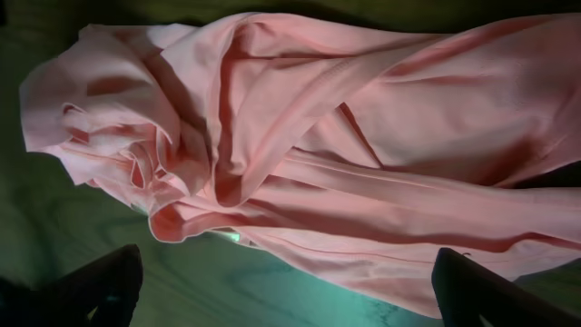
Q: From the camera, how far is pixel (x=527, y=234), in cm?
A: 14.8 centimeters
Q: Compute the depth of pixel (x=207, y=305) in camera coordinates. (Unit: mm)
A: 305 millimeters
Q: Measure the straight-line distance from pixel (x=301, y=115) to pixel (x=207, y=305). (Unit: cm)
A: 22.8 centimeters
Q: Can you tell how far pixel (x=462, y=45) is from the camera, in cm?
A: 16.8 centimeters
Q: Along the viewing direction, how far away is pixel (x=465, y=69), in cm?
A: 16.8 centimeters
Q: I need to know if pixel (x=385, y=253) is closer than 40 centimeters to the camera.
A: Yep
